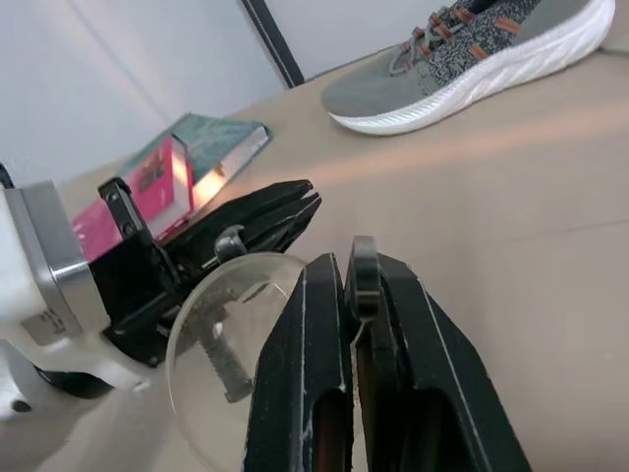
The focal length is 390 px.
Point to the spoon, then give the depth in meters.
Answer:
[362,275], 0.067 meters

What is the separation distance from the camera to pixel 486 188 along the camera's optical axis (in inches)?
11.94

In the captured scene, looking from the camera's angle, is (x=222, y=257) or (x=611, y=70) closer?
(x=222, y=257)

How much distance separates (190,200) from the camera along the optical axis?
44.0 cm

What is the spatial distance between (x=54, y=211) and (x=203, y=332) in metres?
0.07

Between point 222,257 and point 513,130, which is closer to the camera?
point 222,257

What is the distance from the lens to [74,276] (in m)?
0.12

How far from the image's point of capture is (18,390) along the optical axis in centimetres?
16.2

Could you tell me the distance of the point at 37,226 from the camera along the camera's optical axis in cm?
12.3

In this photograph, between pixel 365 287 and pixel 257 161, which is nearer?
pixel 365 287

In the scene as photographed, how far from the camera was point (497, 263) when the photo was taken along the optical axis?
259 millimetres

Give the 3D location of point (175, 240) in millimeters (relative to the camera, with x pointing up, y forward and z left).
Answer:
(-1, 181, 62)

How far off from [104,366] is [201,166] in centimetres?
37.5

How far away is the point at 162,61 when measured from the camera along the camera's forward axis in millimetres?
798

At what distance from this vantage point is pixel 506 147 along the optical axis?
0.32m

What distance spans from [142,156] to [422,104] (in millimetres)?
453

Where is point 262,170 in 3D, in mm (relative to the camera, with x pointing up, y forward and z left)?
(83, 483, 57)

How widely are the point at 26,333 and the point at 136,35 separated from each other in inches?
32.13
